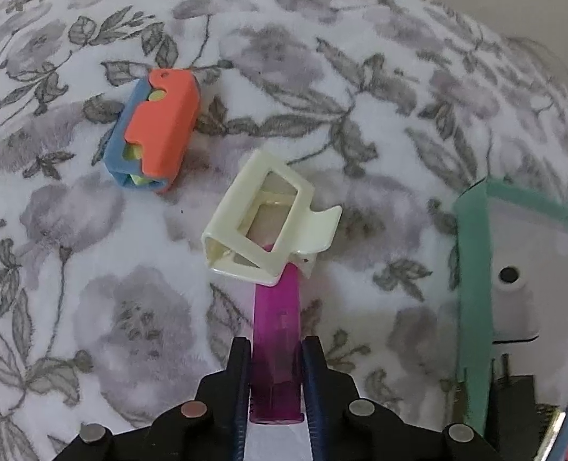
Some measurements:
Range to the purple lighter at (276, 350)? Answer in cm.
12.0 centimeters, roughly.

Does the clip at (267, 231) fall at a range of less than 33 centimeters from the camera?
yes

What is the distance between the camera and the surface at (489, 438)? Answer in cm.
Close to 11.7 centimeters.

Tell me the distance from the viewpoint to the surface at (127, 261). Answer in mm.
It's 149 millimeters away.

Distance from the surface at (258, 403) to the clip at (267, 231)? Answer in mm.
About 66 millimeters apart.

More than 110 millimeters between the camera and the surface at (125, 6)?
yes

